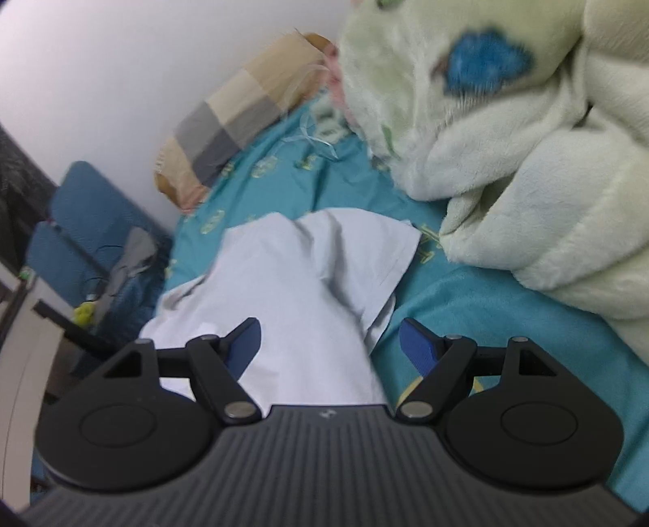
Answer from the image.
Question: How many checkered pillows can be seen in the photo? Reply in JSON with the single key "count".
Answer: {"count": 1}

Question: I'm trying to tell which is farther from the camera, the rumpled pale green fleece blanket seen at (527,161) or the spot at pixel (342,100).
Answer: The spot at pixel (342,100).

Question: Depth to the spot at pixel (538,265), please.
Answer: 5.4in.

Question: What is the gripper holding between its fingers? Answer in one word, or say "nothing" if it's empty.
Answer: Nothing

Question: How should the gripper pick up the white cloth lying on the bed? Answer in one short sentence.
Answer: Pinch a raised fold of the white cloth and lift slowly, taking care not to grab the sheet beneath.

